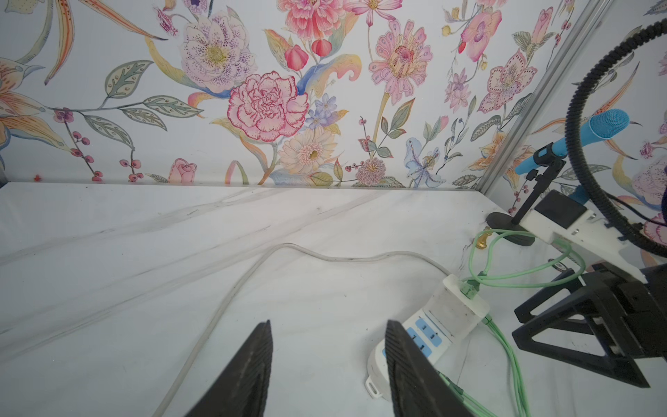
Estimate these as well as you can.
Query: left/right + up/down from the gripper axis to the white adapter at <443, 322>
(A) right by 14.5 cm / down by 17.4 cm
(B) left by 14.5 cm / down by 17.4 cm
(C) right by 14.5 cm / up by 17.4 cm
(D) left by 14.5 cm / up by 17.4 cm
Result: A
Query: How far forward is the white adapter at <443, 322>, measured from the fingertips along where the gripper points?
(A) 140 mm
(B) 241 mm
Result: A
